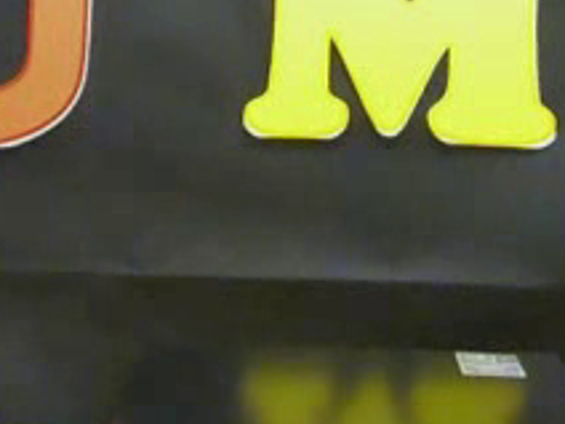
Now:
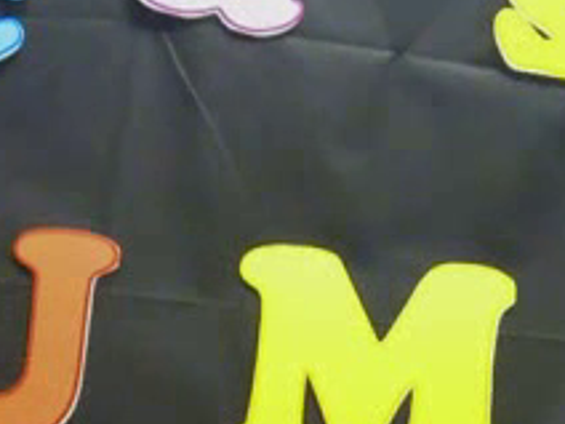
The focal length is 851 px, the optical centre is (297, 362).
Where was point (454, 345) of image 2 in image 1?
[492, 4]
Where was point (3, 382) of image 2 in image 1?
[5, 74]
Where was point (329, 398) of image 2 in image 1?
[357, 60]
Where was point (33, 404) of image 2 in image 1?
[37, 92]
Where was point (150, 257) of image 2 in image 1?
out of view
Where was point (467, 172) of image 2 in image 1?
out of view
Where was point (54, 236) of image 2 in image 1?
out of view
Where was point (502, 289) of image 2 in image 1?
out of view
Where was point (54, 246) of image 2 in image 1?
out of view
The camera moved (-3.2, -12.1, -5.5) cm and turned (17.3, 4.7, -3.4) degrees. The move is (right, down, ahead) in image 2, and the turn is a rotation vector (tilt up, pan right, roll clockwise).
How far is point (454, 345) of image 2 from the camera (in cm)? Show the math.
Match in image 1: (492, 4)
Lens distortion: too large to triangulate
Depth by eye ≈ 97.2 cm
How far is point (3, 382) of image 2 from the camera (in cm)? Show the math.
Match in image 1: (5, 74)
Lens distortion: too large to triangulate
Depth by eye ≈ 88.7 cm
